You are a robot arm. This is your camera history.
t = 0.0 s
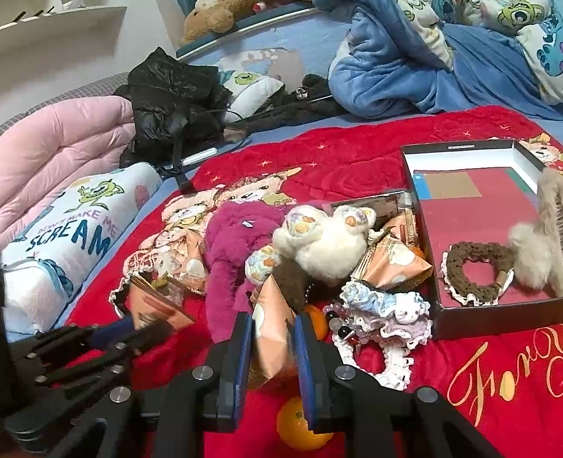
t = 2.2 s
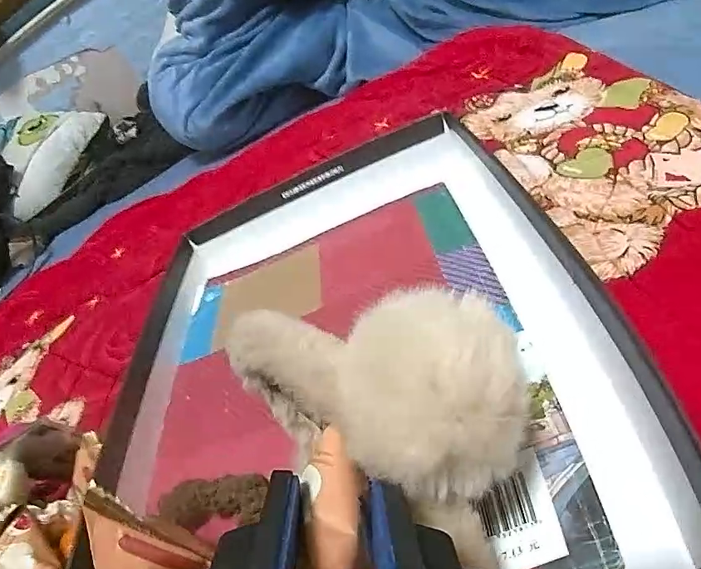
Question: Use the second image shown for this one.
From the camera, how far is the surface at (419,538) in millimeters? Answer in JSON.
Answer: {"answer_mm": 90}

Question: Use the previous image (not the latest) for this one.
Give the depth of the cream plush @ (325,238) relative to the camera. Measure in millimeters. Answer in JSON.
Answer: {"answer_mm": 201}

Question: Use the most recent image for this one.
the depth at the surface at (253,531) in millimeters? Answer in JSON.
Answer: {"answer_mm": 93}

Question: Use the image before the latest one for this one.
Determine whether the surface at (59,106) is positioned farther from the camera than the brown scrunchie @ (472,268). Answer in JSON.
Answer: {"answer": true}

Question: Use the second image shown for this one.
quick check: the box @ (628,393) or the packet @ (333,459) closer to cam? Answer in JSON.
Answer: {"answer": "packet"}

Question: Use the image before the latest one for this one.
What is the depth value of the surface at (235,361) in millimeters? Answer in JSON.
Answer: {"answer_mm": 82}

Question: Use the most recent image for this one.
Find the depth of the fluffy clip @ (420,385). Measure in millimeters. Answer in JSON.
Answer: {"answer_mm": 106}

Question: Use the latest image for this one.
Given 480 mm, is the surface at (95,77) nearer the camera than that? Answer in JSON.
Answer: {"answer": false}

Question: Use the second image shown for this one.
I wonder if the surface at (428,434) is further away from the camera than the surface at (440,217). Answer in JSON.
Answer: {"answer": false}

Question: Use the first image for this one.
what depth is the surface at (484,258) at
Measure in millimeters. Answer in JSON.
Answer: {"answer_mm": 198}

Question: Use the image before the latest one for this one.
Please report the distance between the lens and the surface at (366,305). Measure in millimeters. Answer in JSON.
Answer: {"answer_mm": 159}

